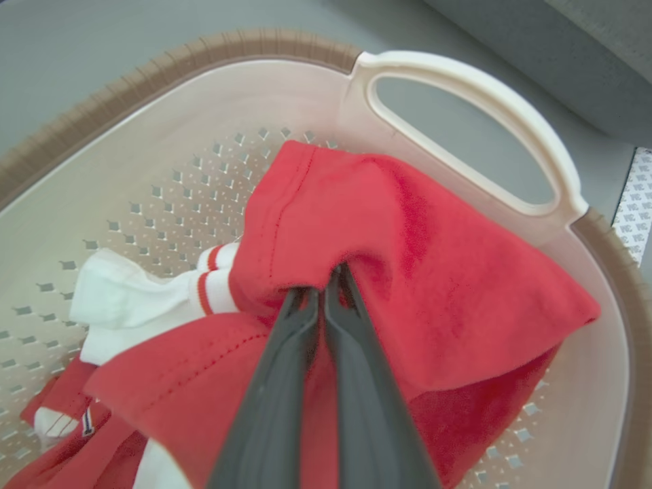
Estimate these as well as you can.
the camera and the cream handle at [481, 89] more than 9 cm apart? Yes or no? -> Yes.
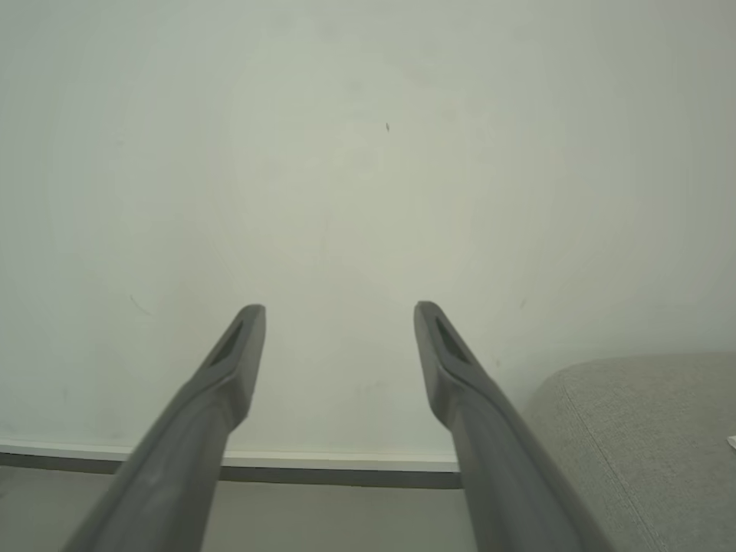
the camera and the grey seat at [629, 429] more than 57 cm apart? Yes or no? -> No.
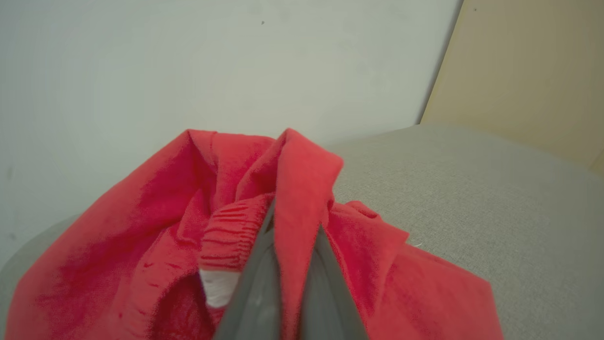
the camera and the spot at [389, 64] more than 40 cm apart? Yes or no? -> Yes.
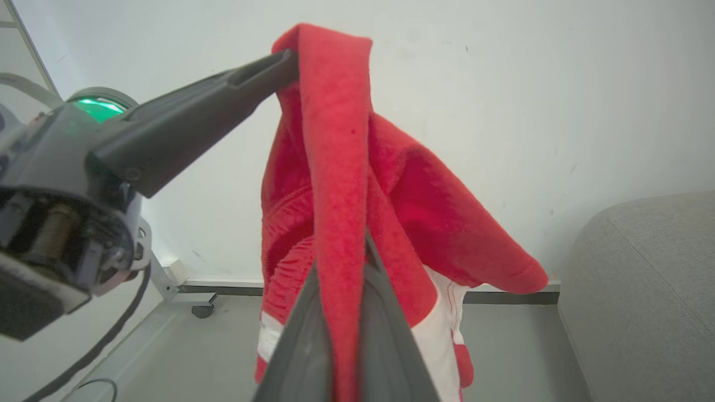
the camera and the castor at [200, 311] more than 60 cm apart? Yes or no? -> Yes.
